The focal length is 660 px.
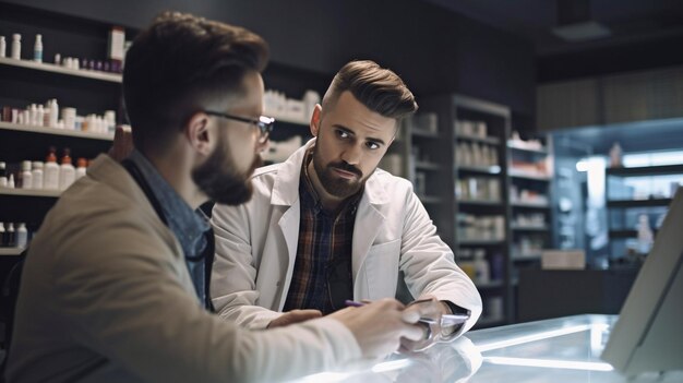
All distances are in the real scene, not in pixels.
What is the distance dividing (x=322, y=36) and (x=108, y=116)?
6.66 ft

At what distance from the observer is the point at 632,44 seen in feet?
26.0

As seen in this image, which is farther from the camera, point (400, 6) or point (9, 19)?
point (400, 6)

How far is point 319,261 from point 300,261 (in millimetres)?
61

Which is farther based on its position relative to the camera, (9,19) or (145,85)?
(9,19)

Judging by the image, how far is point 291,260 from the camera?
1.96 meters

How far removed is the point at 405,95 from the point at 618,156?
6905 mm

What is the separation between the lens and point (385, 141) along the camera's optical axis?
6.61 ft

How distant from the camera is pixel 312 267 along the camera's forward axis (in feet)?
6.64

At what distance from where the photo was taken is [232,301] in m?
1.72

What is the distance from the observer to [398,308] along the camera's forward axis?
3.85 ft

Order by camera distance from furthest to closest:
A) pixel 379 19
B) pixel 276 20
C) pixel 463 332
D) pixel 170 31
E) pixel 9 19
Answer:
pixel 379 19 > pixel 276 20 > pixel 9 19 > pixel 463 332 > pixel 170 31

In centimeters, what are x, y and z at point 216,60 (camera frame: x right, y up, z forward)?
(-21, 22, 109)

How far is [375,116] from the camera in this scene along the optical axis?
196 cm

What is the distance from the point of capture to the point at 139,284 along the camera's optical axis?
2.86 feet

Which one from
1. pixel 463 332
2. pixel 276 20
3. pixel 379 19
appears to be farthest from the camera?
pixel 379 19

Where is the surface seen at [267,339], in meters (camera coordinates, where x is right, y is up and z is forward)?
(-0.11, -0.21, 0.95)

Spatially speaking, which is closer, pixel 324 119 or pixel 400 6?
pixel 324 119

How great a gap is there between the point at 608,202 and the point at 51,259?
278 inches

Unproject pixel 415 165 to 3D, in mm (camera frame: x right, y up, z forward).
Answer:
(704, 250, 6312)

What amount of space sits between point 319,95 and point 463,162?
193cm

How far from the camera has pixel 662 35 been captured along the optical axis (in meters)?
7.69

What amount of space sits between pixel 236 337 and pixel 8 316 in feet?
2.36
